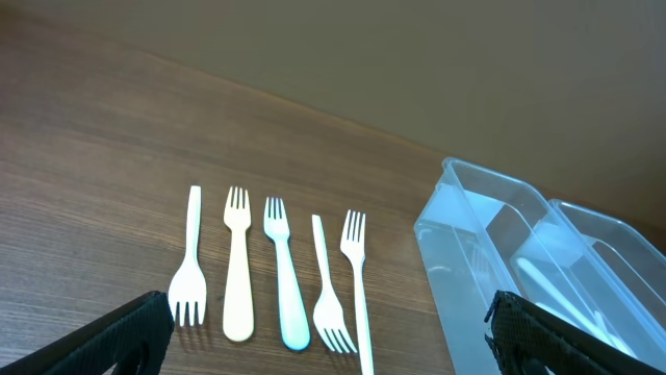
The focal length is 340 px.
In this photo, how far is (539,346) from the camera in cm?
7.4

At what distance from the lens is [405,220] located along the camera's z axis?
0.432 m

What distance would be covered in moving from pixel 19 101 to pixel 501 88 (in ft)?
2.170

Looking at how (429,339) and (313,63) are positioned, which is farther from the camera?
(313,63)

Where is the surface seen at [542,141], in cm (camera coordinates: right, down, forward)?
(39.7, -9.0, 63.8)

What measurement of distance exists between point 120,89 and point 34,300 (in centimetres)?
30.9

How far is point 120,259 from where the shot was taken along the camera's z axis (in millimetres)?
257

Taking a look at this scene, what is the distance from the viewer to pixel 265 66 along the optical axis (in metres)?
0.555

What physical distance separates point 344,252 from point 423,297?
0.296 feet

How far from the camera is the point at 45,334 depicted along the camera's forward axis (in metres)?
0.204

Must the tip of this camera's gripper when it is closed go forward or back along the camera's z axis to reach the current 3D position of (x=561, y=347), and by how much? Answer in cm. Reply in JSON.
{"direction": "back", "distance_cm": 2.8}

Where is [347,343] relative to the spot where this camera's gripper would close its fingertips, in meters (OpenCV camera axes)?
(0.011, 0.089, 0.172)

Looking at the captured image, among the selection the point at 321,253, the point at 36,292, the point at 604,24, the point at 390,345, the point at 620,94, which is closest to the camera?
the point at 36,292

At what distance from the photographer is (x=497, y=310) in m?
0.094

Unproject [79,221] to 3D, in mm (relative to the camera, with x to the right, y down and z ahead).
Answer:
(-206, 27, 270)

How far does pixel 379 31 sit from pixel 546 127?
36.3cm

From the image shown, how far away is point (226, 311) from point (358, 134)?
1.301ft

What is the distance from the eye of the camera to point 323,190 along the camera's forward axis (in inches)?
16.55

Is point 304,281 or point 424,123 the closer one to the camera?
point 304,281

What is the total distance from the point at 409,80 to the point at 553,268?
356 millimetres

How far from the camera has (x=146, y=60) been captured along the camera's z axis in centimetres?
51.6

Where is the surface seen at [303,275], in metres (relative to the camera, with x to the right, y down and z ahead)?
(-0.028, 0.079, 0.308)

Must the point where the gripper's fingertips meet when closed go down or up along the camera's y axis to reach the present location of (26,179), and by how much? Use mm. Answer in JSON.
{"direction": "up", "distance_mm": 41}

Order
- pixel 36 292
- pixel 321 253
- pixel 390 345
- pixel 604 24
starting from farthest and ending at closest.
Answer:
pixel 604 24 → pixel 321 253 → pixel 390 345 → pixel 36 292

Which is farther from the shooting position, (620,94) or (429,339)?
(620,94)

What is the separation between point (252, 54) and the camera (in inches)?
21.39

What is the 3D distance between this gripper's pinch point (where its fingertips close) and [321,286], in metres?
0.218
